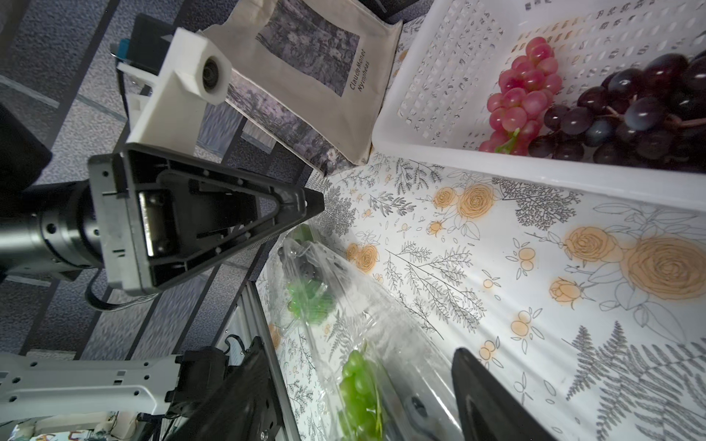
In your own frame, how far and which ways do you need to move to touch the white basket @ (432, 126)?
A: left: 92 mm / up: 51 mm / forward: 261 mm
B: right: 92 mm / down: 51 mm / forward: 261 mm
C: left: 92 mm / down: 51 mm / forward: 261 mm
D: right: 92 mm / up: 51 mm / forward: 261 mm
D
